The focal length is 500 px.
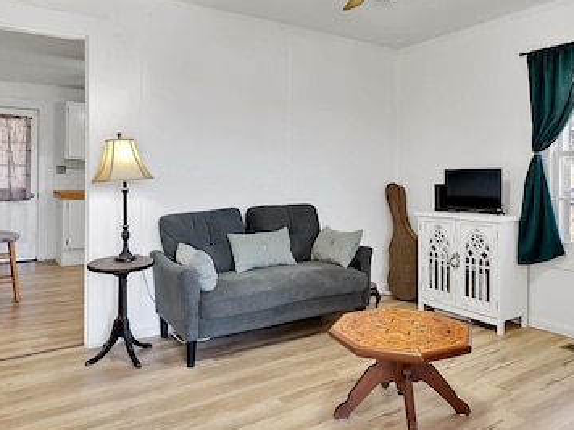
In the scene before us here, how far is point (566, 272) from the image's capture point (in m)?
3.62

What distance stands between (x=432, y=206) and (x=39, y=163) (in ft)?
17.6

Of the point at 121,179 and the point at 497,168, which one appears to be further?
the point at 497,168

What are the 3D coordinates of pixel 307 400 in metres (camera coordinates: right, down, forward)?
(0.12, 0.98, 2.71)

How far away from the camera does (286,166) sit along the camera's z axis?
4370 mm

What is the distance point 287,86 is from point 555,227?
2459 millimetres

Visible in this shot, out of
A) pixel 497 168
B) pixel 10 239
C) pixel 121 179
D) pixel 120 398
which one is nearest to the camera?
pixel 120 398

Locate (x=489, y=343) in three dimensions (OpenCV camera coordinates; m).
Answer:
(1.45, 0.91, 3.51)

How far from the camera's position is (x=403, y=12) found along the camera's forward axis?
151 inches

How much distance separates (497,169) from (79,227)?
5322mm

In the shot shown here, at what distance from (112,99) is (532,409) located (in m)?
3.25

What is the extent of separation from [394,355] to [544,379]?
1.29 metres

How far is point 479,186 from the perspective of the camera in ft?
13.2

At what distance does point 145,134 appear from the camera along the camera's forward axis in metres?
3.72

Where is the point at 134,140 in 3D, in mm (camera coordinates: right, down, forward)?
(-1058, -529, 3538)

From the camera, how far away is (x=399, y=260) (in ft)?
15.4

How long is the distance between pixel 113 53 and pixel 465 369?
125 inches

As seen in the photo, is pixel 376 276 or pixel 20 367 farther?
pixel 376 276

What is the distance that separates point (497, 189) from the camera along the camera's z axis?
12.7 ft

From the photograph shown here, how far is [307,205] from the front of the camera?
14.4 ft

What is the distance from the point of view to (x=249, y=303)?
3.31 meters

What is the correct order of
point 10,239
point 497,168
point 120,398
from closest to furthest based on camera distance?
point 120,398 → point 497,168 → point 10,239
